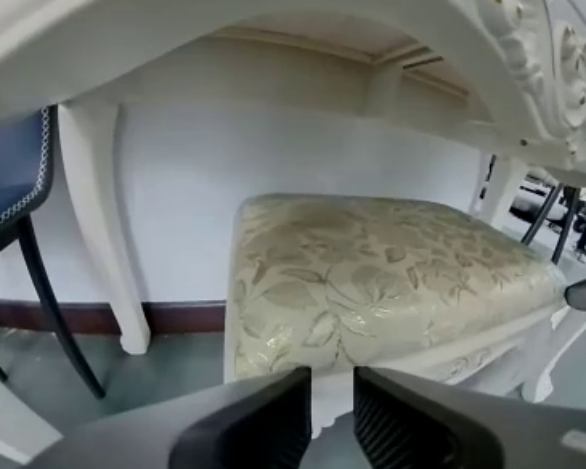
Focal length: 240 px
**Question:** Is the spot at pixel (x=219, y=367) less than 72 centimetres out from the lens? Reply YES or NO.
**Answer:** YES.

